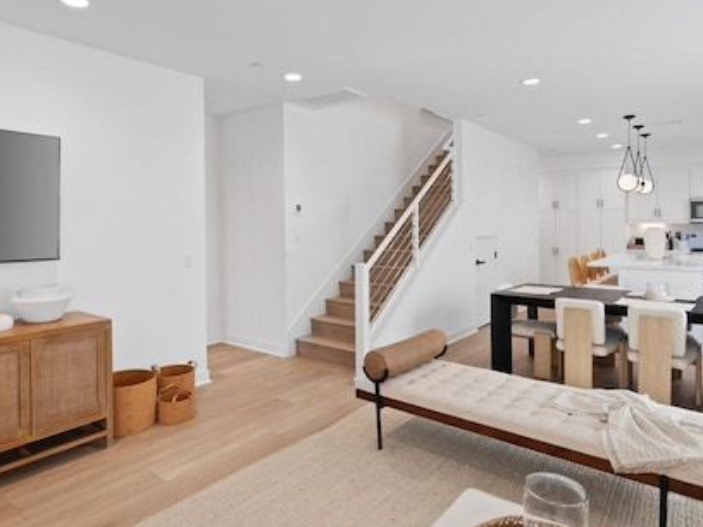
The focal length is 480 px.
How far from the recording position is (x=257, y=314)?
18.1ft

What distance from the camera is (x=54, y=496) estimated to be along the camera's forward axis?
2649 mm

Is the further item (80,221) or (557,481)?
(80,221)

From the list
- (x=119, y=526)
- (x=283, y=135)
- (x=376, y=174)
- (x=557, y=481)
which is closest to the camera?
(x=557, y=481)

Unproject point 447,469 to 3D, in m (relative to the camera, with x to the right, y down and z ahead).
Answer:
(0.56, 1.21, 2.89)

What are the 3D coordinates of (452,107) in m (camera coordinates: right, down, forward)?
(1.17, -1.82, 5.58)

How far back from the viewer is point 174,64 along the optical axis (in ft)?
12.8

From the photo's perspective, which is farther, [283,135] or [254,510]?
[283,135]

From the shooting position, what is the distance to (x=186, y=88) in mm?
4162

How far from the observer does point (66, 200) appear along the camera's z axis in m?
3.45

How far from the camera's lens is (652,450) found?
7.11 feet

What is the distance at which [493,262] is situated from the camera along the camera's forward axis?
7.00 m

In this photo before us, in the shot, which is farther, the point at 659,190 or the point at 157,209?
the point at 659,190

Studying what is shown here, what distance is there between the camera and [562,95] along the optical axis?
16.7ft

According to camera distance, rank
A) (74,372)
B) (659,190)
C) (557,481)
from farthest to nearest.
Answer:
(659,190)
(74,372)
(557,481)

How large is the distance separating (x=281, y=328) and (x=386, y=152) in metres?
3.05

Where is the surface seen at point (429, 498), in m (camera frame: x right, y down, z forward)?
(0.41, 1.24, 2.59)

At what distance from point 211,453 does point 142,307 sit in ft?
4.78

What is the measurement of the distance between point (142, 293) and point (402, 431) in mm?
2343

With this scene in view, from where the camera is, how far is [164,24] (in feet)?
10.3

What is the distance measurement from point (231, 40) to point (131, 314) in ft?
7.44

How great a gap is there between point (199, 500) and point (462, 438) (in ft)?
5.63

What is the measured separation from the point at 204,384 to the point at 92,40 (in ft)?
9.65
